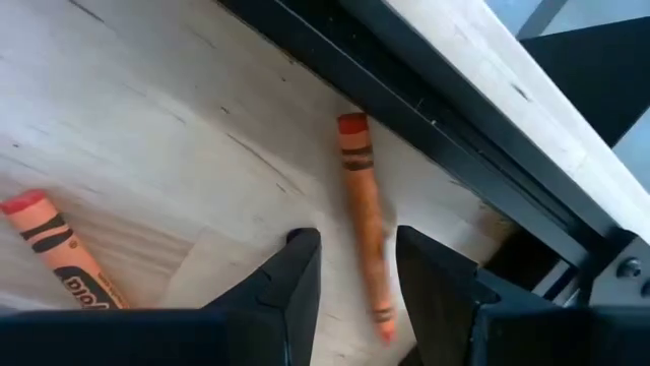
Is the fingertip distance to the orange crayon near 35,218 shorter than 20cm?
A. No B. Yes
B. Yes
